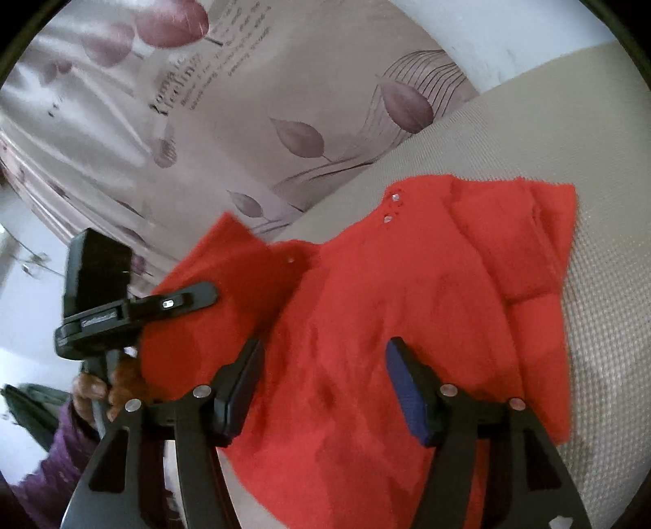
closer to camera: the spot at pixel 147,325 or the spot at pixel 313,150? Of the spot at pixel 147,325 and the spot at pixel 313,150, the lower depth value goes to the spot at pixel 147,325.
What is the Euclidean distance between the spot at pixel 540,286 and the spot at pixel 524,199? The distance of the spot at pixel 540,286 from the spot at pixel 524,199 is about 4.5 cm.
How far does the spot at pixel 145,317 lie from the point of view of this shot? In camera coordinates, the spot at pixel 145,317 has a depth of 13.8 cm.
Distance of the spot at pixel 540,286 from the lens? Relative to the camera, the spot at pixel 540,286 sits at a depth of 7.7 cm.
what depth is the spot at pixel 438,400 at The spot at pixel 438,400 sits 7.3 cm from the camera.
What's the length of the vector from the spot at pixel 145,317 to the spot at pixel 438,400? The vector from the spot at pixel 145,317 to the spot at pixel 438,400 has a length of 17.5 cm.
